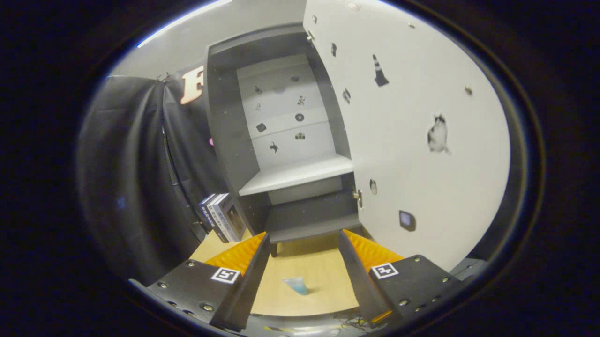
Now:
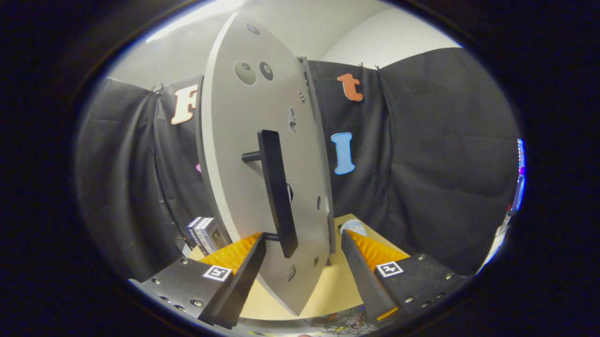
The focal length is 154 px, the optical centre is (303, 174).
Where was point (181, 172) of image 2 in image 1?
[194, 151]
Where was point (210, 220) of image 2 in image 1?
[225, 195]
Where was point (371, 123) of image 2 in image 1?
hidden
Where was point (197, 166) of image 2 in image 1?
[209, 141]
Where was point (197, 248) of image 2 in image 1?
[212, 230]
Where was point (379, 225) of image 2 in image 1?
hidden
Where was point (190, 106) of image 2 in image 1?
[199, 84]
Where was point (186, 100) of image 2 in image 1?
[194, 80]
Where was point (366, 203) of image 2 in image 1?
hidden
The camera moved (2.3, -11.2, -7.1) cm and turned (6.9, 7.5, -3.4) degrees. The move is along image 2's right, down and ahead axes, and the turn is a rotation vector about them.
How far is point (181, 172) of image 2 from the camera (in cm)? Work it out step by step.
Same point in image 1: (194, 151)
Lens distortion: too large to triangulate
Depth by eye ≈ 76.2 cm
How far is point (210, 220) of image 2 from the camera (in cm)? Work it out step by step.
Same point in image 1: (225, 195)
Lens distortion: too large to triangulate
Depth by eye ≈ 70.7 cm
